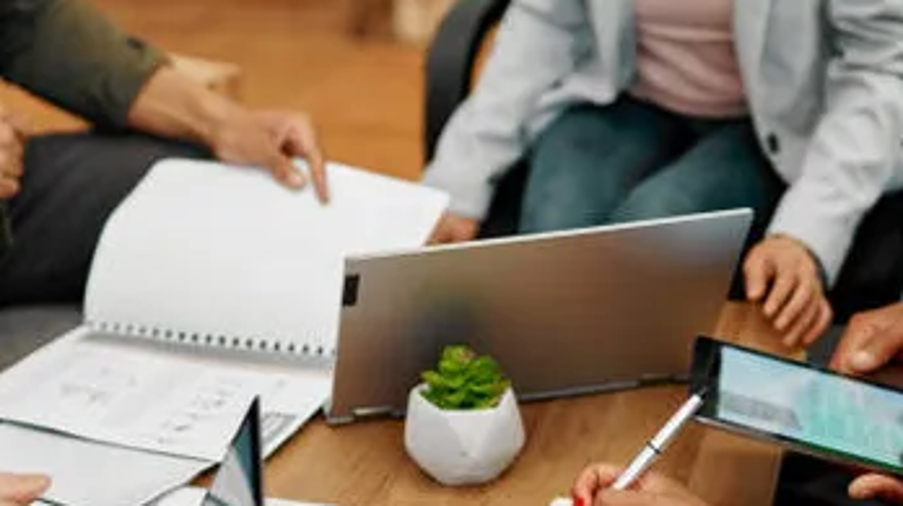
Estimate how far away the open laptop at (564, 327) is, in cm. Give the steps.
Endpoints: (337, 341), (730, 293)
Actual span ≈ 32.5 cm
Span in the image = sqrt((730 - 337)^2 + (341 - 293)^2) = 396 px
Focal length ≈ 1690 px
Distance = focal length * actual span / span in the image = 1690 * 32.5 / 396 = 138.7 cm
